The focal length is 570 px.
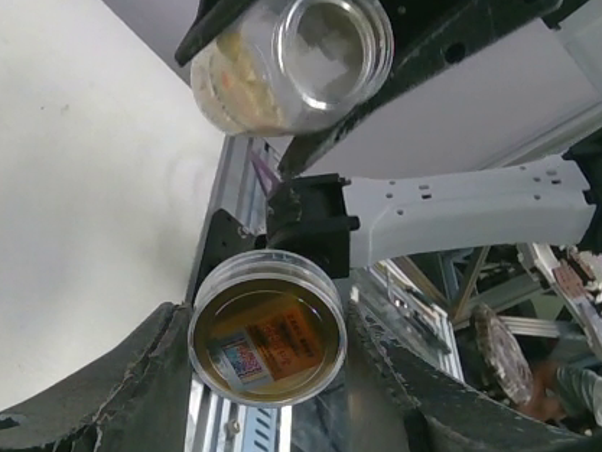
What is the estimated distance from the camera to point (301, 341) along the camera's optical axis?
13.9 centimetres

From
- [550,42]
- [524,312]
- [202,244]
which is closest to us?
[202,244]

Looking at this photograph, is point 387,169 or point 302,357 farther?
point 387,169

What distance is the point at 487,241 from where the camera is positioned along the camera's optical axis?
469 mm

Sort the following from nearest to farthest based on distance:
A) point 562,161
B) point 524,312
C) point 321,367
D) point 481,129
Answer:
point 321,367 < point 562,161 < point 481,129 < point 524,312

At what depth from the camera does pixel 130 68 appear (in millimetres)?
597

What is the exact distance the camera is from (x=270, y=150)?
0.776 metres

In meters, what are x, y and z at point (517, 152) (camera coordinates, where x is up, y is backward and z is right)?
(0.101, -0.801, 0.298)

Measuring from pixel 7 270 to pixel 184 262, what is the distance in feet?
0.572

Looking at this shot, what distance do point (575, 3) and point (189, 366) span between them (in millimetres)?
330

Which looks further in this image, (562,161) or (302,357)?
(562,161)

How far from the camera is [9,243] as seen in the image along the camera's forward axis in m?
0.366

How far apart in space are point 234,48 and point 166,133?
1.380 ft

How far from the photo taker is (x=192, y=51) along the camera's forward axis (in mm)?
190

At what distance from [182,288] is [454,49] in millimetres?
331

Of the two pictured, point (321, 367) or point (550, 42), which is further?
point (550, 42)

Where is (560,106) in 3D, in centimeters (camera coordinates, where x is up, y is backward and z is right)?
(15.5, -75.9, 33.7)

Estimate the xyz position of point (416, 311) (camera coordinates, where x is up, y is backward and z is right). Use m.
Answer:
(-0.139, -0.925, 0.186)

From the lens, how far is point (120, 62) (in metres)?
0.586

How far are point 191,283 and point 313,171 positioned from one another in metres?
0.355

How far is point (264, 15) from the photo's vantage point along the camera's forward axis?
0.589 feet

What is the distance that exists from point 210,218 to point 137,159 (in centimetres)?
9.4

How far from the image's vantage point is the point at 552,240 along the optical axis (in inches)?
18.42
